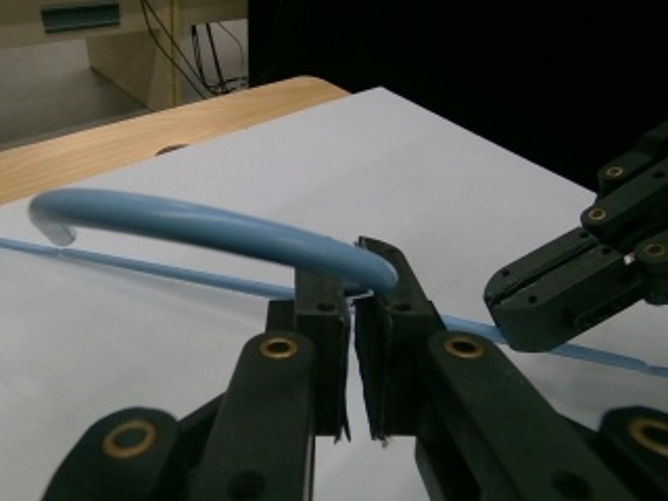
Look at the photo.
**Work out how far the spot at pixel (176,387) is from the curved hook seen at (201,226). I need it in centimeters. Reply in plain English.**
The distance is about 16.0 centimetres.

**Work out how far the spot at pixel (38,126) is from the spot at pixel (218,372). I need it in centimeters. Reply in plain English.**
The distance is about 148.5 centimetres.

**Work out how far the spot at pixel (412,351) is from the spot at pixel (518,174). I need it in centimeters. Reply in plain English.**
The distance is about 37.6 centimetres.

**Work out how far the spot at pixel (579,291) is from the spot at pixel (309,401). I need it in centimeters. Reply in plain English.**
The distance is about 11.1 centimetres.

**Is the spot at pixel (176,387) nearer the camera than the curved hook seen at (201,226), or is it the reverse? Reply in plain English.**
Going with the curved hook seen at (201,226).

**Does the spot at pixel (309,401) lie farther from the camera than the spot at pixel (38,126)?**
No.

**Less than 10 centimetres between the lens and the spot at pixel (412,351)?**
Yes.

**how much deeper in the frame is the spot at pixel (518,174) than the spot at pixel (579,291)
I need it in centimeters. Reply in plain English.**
27.4 centimetres, approximately.

